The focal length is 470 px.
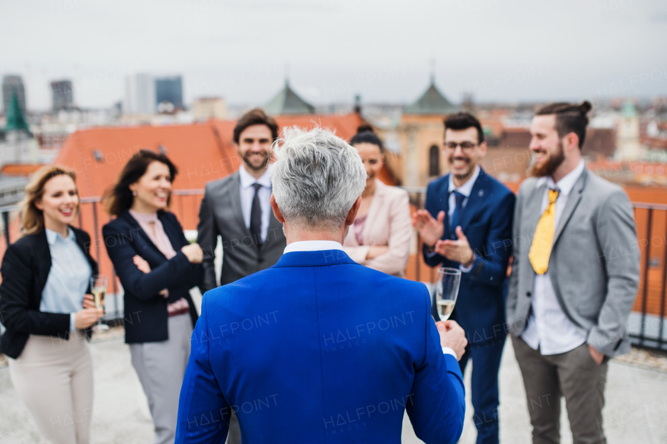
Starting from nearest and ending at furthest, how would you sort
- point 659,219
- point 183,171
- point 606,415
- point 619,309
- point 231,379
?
point 231,379 → point 619,309 → point 606,415 → point 659,219 → point 183,171

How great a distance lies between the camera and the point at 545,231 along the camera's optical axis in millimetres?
2306

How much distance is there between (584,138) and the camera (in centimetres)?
233

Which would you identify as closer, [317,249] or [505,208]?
[317,249]

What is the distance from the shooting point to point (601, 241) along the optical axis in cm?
213

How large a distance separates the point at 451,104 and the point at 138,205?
5660 cm

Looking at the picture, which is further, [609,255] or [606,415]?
[606,415]

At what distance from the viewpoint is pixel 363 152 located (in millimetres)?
2696

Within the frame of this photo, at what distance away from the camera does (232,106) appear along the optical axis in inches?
2203

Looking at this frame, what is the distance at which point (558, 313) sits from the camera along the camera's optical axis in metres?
2.26

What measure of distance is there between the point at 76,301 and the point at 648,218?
438 cm

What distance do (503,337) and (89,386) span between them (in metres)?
2.15

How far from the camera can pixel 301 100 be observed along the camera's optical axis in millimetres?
52649

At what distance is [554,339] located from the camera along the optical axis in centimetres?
224

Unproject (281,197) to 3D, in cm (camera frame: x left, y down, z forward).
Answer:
(12, -6, 105)

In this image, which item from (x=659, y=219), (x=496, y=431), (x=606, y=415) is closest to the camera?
(x=496, y=431)

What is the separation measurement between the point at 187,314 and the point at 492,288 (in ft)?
5.39

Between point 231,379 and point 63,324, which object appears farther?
point 63,324

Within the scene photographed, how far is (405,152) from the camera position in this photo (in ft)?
160

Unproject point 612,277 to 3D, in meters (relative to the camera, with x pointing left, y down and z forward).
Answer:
(-1.24, 0.25, 2.12)

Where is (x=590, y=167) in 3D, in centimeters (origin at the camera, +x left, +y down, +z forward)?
(-2127, -456, 3918)

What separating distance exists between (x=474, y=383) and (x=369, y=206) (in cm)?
115

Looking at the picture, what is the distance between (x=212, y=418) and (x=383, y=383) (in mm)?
395
